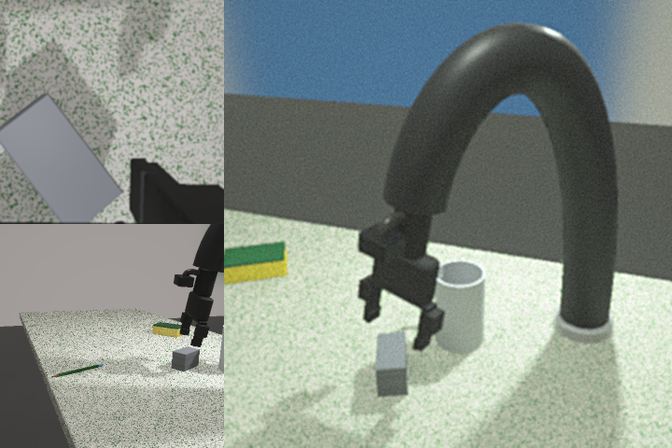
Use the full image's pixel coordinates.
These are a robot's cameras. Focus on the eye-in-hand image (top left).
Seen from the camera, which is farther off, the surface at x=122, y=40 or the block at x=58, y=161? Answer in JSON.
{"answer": "surface at x=122, y=40"}
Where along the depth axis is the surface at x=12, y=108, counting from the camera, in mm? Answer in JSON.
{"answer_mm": 202}
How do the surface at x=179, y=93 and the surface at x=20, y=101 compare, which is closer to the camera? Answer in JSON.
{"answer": "surface at x=20, y=101"}
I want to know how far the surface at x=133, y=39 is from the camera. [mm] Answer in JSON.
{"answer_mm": 230}
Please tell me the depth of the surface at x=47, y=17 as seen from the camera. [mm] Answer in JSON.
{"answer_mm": 208}
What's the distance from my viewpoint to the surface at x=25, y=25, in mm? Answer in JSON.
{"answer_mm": 204}
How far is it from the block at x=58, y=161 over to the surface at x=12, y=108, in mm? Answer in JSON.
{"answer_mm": 62}
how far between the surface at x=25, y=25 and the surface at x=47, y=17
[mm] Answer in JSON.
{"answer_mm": 17}
